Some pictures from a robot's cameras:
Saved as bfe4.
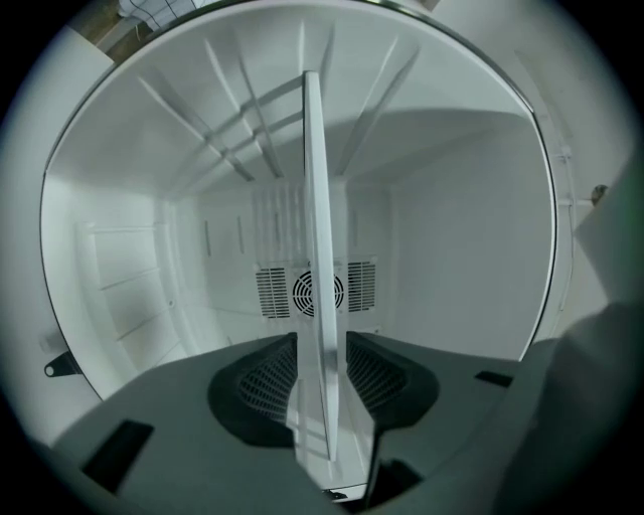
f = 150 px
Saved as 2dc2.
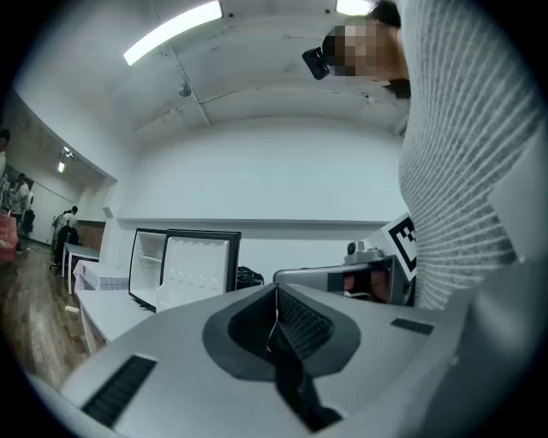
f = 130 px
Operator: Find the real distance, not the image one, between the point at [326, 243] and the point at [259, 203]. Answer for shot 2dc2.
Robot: 79.0 centimetres or so.
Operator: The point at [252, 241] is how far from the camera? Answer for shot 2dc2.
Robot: It's about 129.0 centimetres away.
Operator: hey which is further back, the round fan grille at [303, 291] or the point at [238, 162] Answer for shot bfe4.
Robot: The round fan grille at [303, 291] is more distant.
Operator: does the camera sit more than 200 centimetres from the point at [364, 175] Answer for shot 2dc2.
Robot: Nope.
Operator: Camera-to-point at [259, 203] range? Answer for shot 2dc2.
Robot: Its depth is about 123.6 centimetres.
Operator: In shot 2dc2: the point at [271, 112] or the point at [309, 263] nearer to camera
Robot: That's the point at [309, 263].
